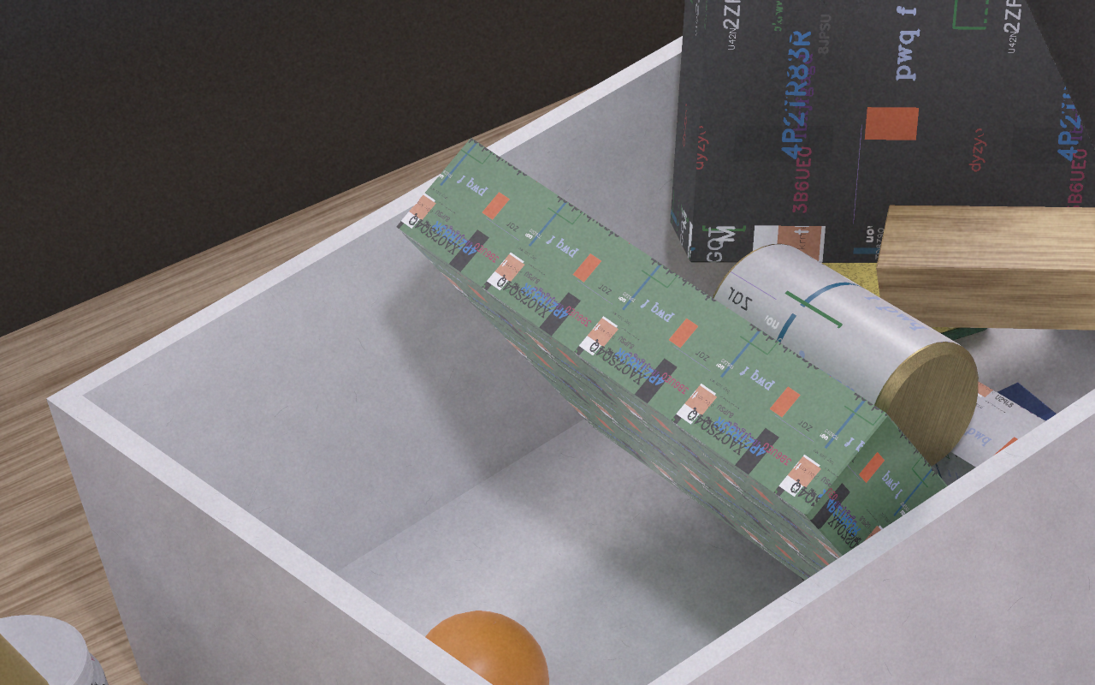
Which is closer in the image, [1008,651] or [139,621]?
[1008,651]

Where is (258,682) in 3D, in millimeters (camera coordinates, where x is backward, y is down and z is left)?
(-1660, 152, 130)

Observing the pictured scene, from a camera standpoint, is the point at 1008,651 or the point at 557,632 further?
the point at 557,632

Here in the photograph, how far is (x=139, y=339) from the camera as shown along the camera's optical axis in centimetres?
206.0

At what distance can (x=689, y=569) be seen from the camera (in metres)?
1.780

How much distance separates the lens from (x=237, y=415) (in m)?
1.764

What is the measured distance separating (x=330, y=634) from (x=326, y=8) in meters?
0.621

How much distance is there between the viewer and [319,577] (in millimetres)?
1550

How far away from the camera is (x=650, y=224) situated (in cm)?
188.3

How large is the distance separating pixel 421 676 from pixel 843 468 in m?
0.190

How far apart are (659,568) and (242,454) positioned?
0.685ft

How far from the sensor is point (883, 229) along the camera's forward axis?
1795 millimetres

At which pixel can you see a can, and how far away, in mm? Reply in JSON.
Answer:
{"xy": [859, 342], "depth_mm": 1647}

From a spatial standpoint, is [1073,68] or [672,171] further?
[672,171]

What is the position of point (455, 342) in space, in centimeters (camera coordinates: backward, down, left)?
(-183.1, 0.0, 4.6)

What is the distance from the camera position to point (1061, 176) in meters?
1.797

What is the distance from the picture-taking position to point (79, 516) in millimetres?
1929

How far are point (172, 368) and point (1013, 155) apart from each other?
419 millimetres
